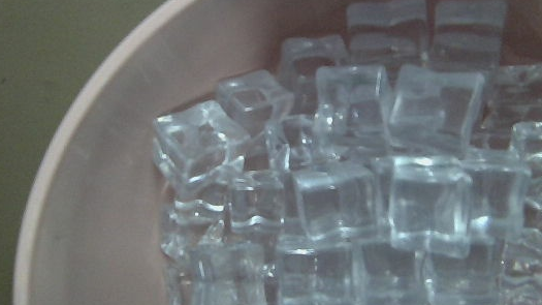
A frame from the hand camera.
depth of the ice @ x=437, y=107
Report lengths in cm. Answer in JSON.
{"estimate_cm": 14.5}
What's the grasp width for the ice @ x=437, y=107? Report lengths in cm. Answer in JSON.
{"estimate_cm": 2.6}
